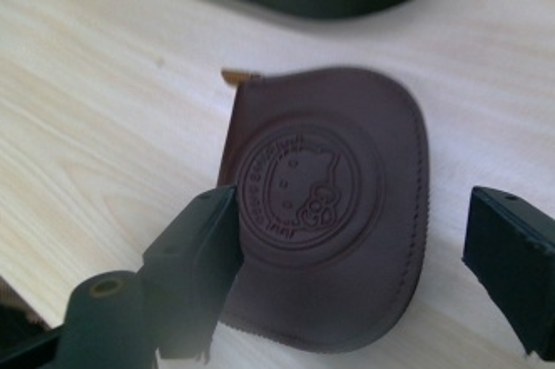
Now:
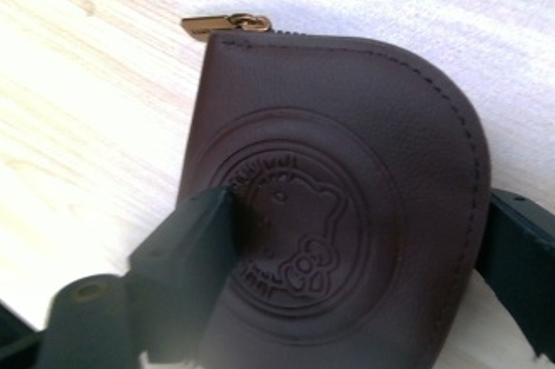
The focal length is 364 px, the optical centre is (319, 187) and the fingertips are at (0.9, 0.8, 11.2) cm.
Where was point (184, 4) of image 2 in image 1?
[228, 61]
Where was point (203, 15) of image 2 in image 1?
[234, 69]
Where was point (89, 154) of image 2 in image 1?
[134, 157]
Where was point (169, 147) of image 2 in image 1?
[205, 153]
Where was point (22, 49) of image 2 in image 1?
[103, 87]
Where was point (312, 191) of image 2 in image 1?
[316, 154]
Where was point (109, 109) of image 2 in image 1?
[161, 126]
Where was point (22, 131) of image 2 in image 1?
[82, 141]
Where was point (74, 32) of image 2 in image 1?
[146, 77]
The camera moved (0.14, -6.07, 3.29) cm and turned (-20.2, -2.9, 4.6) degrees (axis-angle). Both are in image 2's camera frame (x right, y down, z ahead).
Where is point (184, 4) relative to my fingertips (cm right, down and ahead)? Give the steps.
In image 1: (228, 61)
Lens distortion: small
Without the rotation = (228, 61) rotated by (20.2, 2.9, -4.6) degrees = (213, -98)
Shift in y = -98 - 4 = -102 px
Pixels from centre = -98 - 187 = -285 px
Depth = (focal length · move down - pixels from centre · move ahead) / shift = (364 · (-6.07) - (-285) · 3.29) / (-102) = (-2209.48 - (-937.65)) / (-102) = -1271.83 / (-102) = 12.5 cm
Right of the camera = (x - centre x) · depth / focal length = (184 - 319) · 12.5 / 364 = -4.6 cm
Down from the camera = (y - centre y) · depth / focal length = (4 - 187) · 12.5 / 364 = -6.3 cm
Offset = (right, down, depth) - fingertips = (-4.6, -6.3, 12.5) - (0.9, 0.8, 11.2) = (-5.5, -7.1, 1.3) cm
Would closing now pinch that exact spot? no
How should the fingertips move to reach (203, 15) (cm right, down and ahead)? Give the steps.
In image 1: (234, 69)
Lens distortion: small
Without the rotation = (234, 69) rotated by (20.2, 2.9, -4.6) degrees = (221, -87)
Shift in y = -87 - 15 = -102 px
Pixels from centre = -87 - 187 = -274 px
Depth = (focal length · move down - pixels from centre · move ahead) / shift = (364 · (-6.07) - (-274) · 3.29) / (-102) = (-2209.48 - (-901.46)) / (-102) = -1308.02 / (-102) = 12.8 cm
Right of the camera = (x - centre x) · depth / focal length = (203 - 319) · 12.8 / 364 = -4.1 cm
Down from the camera = (y - centre y) · depth / focal length = (15 - 187) · 12.8 / 364 = -6.0 cm
Offset = (right, down, depth) - fingertips = (-4.1, -6.0, 12.8) - (0.9, 0.8, 11.2) = (-5.0, -6.8, 1.6) cm
Would closing now pinch that exact spot? no
